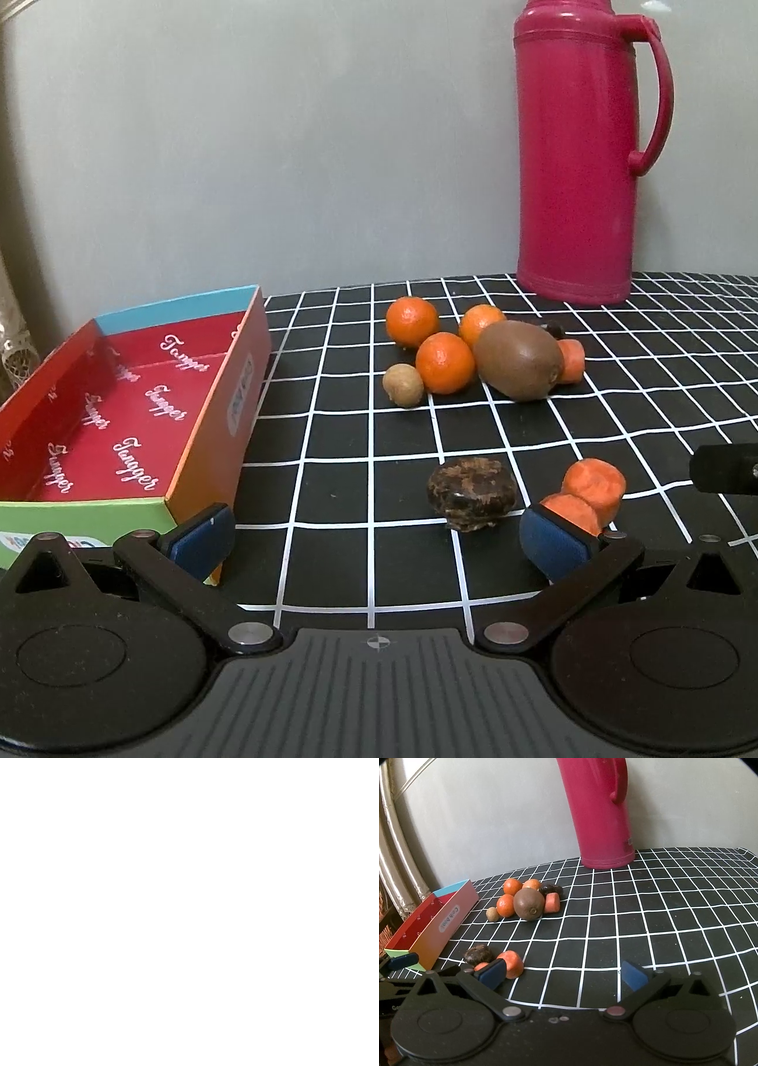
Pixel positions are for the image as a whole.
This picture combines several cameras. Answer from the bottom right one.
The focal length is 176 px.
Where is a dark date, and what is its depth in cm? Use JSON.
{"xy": [551, 889], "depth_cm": 28.7}
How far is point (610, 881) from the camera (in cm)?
32.1
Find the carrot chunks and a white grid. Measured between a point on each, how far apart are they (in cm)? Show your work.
Carrot chunks: at (511, 963), depth: about 19.1 cm
White grid: at (651, 924), depth: about 21.4 cm
Difference in the image plane: about 18.2 cm
Depth difference = 21.4 - 19.1 = 2.3 cm
Total distance = sqrt(difference in the image plane^2 + depth difference^2) = sqrt(18.2^2 + 2.3^2) = 18.3 cm
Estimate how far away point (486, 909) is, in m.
0.357
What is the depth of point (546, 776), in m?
0.350
